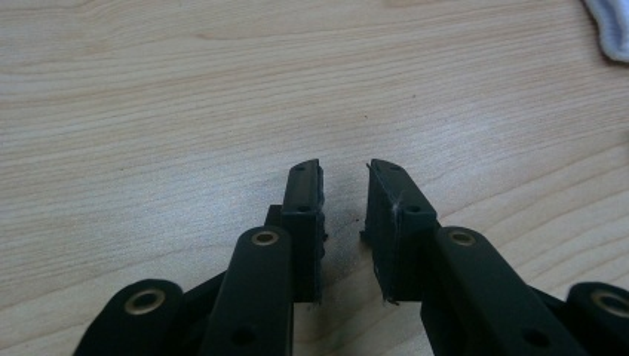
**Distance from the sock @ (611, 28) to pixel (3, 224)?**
26.1 cm

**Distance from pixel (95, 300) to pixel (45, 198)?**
4.5 cm

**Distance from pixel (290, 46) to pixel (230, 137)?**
5.2 cm

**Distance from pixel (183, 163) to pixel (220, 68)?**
4.7 cm

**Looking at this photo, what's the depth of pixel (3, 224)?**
11.2 cm

